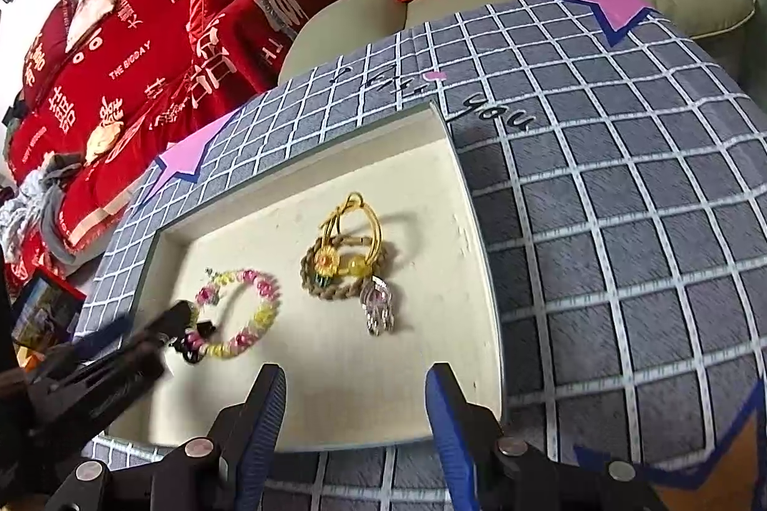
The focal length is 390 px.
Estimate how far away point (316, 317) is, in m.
0.236
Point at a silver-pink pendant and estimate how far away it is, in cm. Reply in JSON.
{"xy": [380, 305], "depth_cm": 21.2}
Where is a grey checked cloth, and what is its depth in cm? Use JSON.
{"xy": [645, 258], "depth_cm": 15.5}
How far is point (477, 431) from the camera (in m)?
0.084
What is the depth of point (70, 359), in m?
0.206
